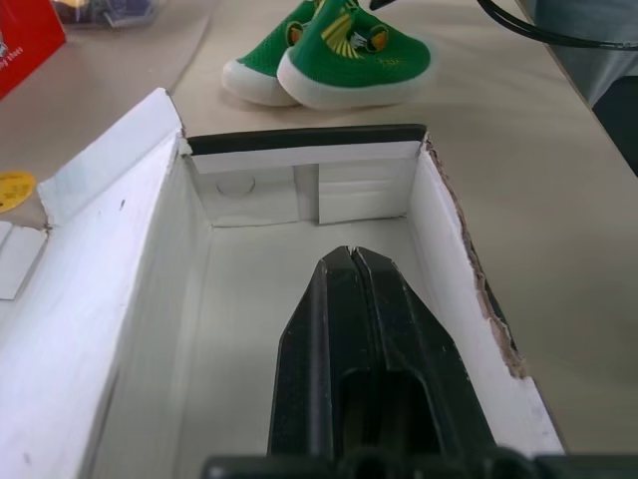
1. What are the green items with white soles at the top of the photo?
A pair of small shoes.
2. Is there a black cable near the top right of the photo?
Yes, a black cable runs near the top right.
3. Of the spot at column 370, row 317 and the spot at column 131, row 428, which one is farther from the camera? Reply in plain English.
As for the spot at column 131, row 428 and the spot at column 370, row 317, the farther away is the spot at column 131, row 428.
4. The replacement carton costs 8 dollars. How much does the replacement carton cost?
The replacement carton costs 8 dollars.
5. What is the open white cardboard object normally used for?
It is normally used for holding or packing things.
